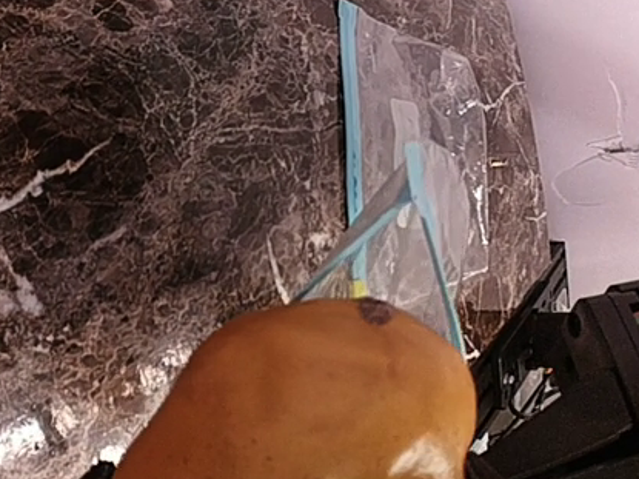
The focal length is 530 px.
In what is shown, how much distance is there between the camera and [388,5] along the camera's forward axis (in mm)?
363

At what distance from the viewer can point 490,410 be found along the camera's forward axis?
48.8 centimetres

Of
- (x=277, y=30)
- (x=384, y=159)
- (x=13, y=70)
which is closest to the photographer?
(x=13, y=70)

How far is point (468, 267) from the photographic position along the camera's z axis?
442 millimetres

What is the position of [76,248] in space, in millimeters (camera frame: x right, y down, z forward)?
(-91, 4, 185)

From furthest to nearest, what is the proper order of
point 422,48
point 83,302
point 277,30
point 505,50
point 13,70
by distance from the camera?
1. point 505,50
2. point 422,48
3. point 277,30
4. point 83,302
5. point 13,70

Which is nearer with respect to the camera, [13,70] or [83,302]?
[13,70]

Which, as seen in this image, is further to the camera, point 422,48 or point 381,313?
point 422,48

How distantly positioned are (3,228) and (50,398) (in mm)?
65

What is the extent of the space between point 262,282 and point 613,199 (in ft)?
1.952

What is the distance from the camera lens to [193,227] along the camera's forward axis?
227 mm

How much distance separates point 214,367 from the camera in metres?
0.078

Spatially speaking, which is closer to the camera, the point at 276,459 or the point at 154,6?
the point at 276,459

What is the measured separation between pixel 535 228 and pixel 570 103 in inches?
7.57

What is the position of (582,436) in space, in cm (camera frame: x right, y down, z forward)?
(6.7, 5.0, 11.7)

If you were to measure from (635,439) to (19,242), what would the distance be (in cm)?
20.2

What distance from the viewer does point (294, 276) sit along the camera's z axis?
27.8cm

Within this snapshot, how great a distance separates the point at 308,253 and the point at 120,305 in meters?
0.115

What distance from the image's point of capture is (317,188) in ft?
0.963

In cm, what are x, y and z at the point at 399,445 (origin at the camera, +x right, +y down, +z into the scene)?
(1.2, 3.0, 7.2)

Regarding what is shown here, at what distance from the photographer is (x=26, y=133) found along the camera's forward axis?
169 mm

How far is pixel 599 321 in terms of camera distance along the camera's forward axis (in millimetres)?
138

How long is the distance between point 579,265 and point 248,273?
2.059 ft
